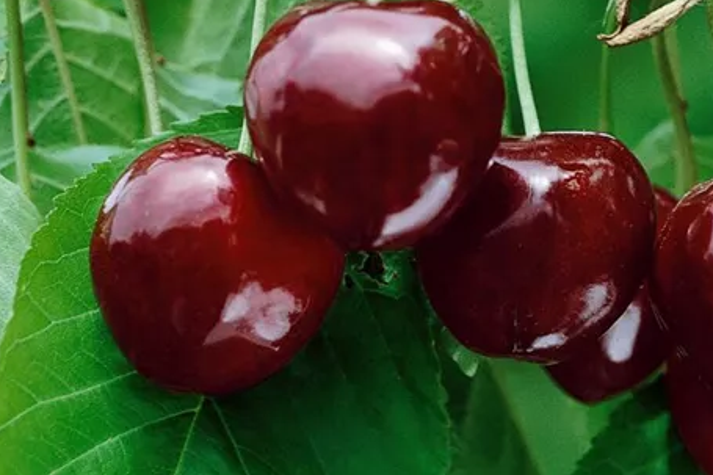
How broad is the cherry at column 207, row 268?
Options: 4cm | 2cm
2cm

distance camera the cherry at column 207, row 268
Options: 18cm | 35cm
18cm

How far from the cherry at column 207, row 268 is the cherry stem at column 605, row 72?
Options: 3cm | 2cm | 7cm
7cm

